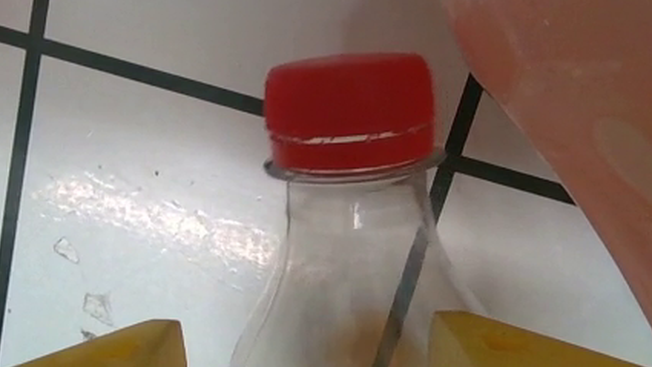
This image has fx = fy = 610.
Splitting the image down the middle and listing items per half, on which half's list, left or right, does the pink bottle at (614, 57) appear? right
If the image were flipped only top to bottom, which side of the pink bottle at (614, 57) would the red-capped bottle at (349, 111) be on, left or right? left
